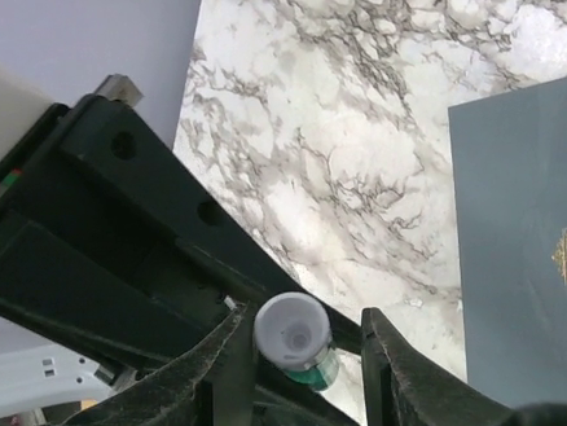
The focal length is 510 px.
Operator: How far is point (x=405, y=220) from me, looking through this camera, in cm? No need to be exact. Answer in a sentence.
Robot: The camera is separated from point (x=405, y=220) by 41 cm.
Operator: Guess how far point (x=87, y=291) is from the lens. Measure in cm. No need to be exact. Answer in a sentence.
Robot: The range from the camera to point (x=87, y=291) is 14 cm.
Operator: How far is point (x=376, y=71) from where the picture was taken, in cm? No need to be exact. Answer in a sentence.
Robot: Along the camera's viewing axis, point (x=376, y=71) is 43 cm out.
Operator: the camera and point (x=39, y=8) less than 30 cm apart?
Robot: No.
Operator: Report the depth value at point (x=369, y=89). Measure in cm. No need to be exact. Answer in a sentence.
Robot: The distance from the camera to point (x=369, y=89) is 44 cm.
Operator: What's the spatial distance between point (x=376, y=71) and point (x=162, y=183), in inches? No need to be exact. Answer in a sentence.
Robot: Point (x=376, y=71) and point (x=162, y=183) are 12 in apart.
